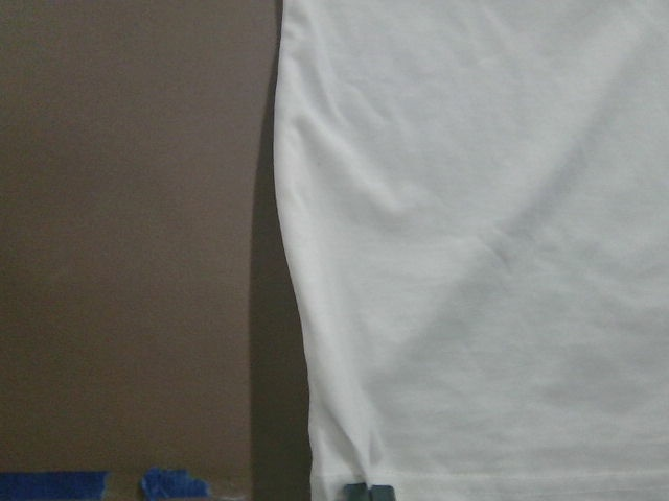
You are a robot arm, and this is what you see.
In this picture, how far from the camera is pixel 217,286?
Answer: 19.8 cm
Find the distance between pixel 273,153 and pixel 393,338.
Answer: 9.4 cm
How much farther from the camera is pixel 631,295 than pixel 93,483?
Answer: 4.7 cm
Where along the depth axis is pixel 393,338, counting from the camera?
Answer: 20.4 cm
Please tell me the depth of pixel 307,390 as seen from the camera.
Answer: 19.6 cm
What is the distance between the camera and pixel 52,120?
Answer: 19.9 cm
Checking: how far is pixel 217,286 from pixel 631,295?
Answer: 18.8 cm
